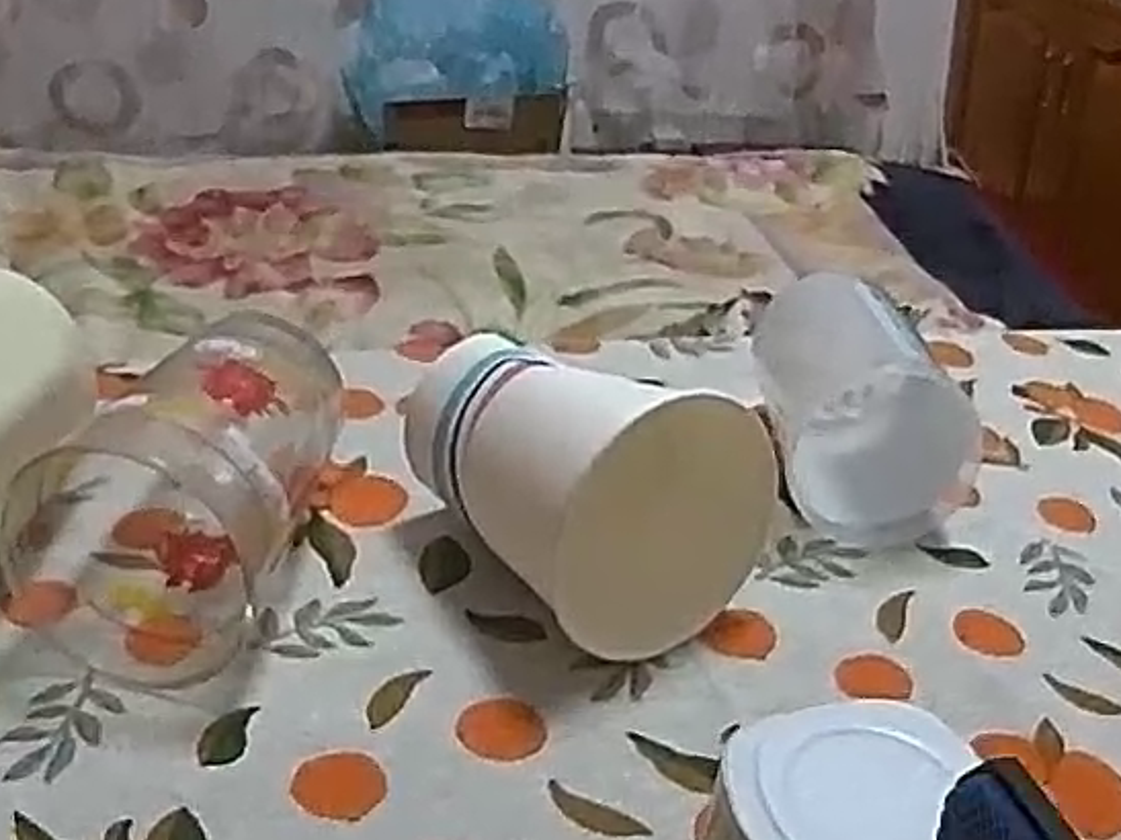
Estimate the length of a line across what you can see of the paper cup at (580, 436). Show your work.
True size ≈ 9.5 cm
Endpoints: (488, 337), (730, 598)
Apparent size = sqrt((730 - 488)^2 + (598 - 337)^2) = 356 px
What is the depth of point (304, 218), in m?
1.361
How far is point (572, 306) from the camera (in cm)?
117.2
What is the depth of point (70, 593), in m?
0.331
